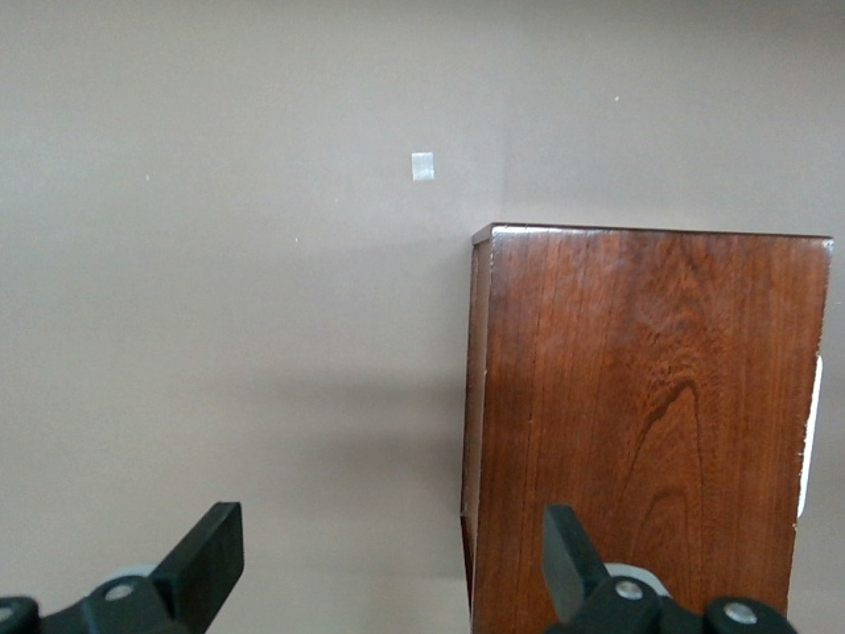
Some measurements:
L/R offset to the block at (641,362) from the tips in mm?
right: 173 mm
which way in the cam pic up or down so the jaws face the block at (641,362)
up
Would the block at (641,362) remain out ahead of the end effector after it moves 430 mm forward? Yes or no?
no
